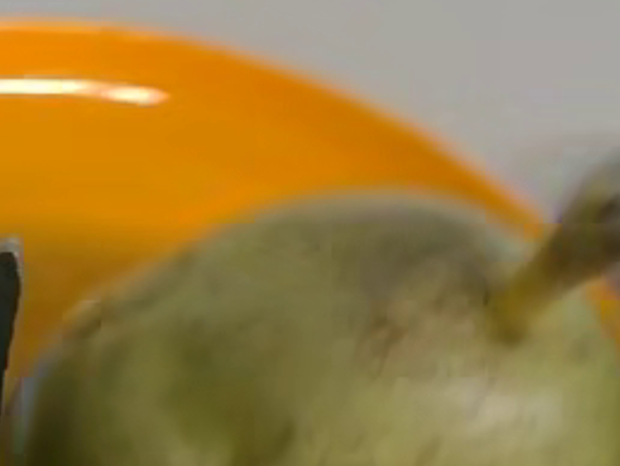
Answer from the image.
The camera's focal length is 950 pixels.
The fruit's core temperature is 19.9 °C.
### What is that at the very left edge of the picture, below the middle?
It's a narrow dark piece with a paler tip, probably part of the gripper.

### From the pale yellow pear seen at (328,450), how far is point (162,61)?
about 131 mm

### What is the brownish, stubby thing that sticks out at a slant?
A fruit's stem

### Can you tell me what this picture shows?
It's a blurry close-up of a greenish fruit with a stubby brown stem, with a shiny orange object behind it and a plain grey surface beyond.

### How far off is point (162,61) from whoever took this picture?
about 190 mm

### What is the distance between the camera and point (359,260)?
about 85 mm

### Give the depth of the pale yellow pear seen at (328,450) relative to the camera.
about 74 mm

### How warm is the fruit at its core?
19.9 °C

